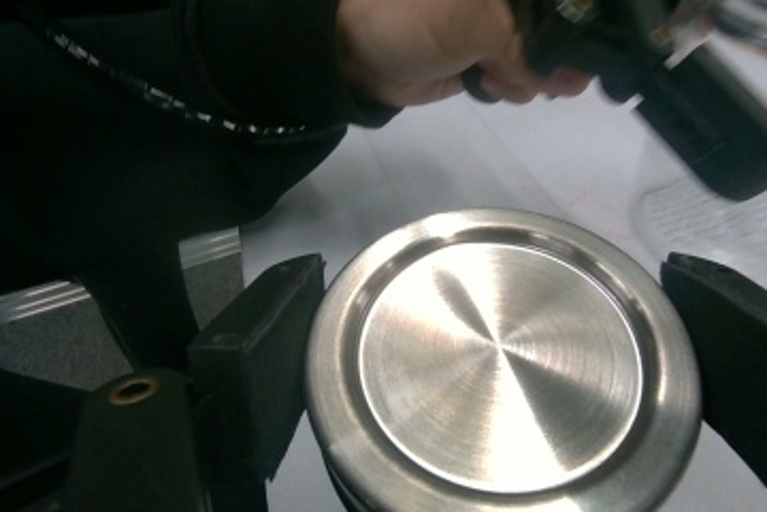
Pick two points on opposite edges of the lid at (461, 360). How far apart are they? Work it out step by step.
Real span: about 6.2 cm
Edges: (307, 360), (693, 360)
Span in the image = 693 - 307 = 386 px
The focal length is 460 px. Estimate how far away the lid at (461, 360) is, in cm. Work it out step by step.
Distance = focal length * real span / span in the image = 460 * 6.2 / 386 = 7.4 cm
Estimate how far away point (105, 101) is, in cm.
22.2
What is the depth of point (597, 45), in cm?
11.1
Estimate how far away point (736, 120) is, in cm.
10.9
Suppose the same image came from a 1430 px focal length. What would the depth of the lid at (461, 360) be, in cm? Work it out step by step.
Distance = focal length * real span / span in the image = 1430 * 6.2 / 386 = 23.0 cm
